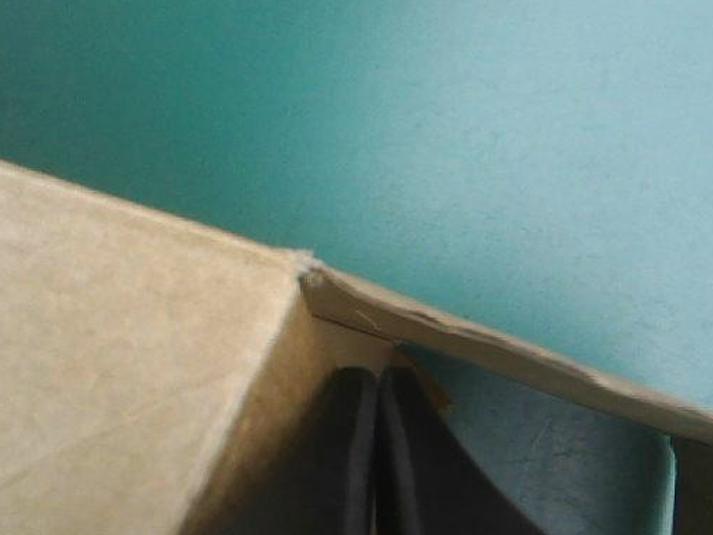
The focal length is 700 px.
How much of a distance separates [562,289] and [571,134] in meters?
0.061

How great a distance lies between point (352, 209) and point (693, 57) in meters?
0.145

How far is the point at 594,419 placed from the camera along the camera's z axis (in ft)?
0.886

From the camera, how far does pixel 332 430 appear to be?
96 millimetres

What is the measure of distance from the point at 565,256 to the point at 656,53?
0.283 ft

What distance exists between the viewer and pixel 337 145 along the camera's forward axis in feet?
0.951

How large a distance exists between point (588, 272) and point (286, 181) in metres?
0.127

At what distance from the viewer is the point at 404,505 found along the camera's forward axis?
0.264 ft

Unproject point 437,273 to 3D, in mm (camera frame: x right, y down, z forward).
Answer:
(33, 3, 282)

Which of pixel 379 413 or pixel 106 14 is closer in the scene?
pixel 379 413

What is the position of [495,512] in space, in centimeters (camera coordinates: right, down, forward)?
(1.5, 2.7, 7.8)

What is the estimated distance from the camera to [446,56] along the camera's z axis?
283 mm

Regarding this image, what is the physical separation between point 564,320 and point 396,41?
0.131m

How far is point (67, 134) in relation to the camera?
310 mm

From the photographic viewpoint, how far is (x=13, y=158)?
1.031 feet

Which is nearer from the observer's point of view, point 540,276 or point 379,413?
point 379,413

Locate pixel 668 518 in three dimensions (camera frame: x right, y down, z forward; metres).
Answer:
(0.114, 0.092, 0.263)

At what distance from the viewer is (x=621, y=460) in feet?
0.880

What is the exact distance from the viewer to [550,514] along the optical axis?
0.894ft

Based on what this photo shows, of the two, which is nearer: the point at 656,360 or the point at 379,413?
the point at 379,413

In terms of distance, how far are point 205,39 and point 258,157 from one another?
5.7cm
